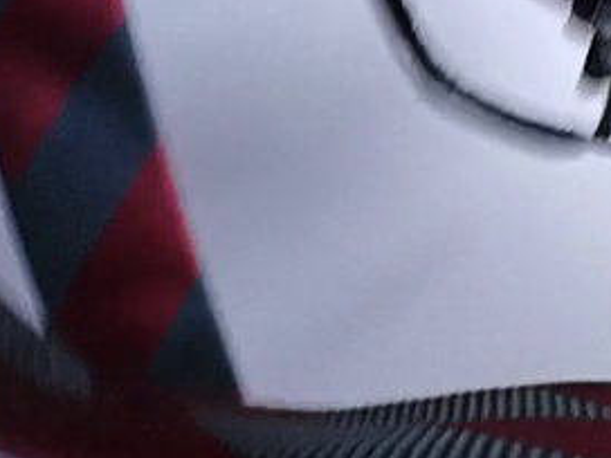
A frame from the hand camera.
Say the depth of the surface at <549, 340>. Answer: 447 millimetres
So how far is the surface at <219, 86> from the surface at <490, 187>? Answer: 196 millimetres
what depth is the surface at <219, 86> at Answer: 520 millimetres
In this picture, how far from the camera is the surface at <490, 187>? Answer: 463 millimetres
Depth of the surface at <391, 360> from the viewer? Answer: 476 millimetres
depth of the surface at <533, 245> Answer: 452 millimetres
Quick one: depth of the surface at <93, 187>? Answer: 119 millimetres
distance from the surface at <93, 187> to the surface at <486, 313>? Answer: 373 millimetres
